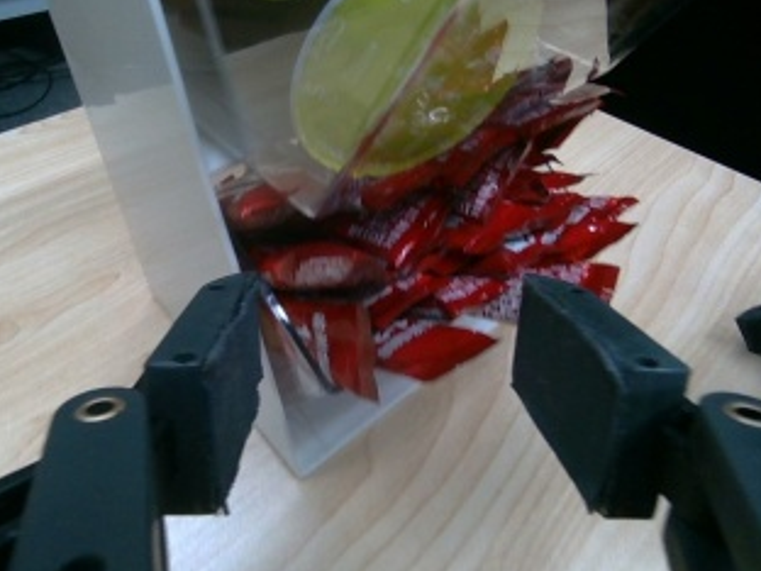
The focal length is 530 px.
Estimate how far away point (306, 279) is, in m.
0.14
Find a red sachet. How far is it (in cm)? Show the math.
Location: (330, 323)
Edges: (319, 300), (377, 397)
Apparent span = sqrt((377 - 319)^2 + (397 - 300)^2) = 113 px
Real span ≈ 3.0 cm
Distance from the camera = focal length * real span / apparent span = 530 * 3.0 / 113 = 14.1 cm
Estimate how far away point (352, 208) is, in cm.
12.7
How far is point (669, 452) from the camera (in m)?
0.07
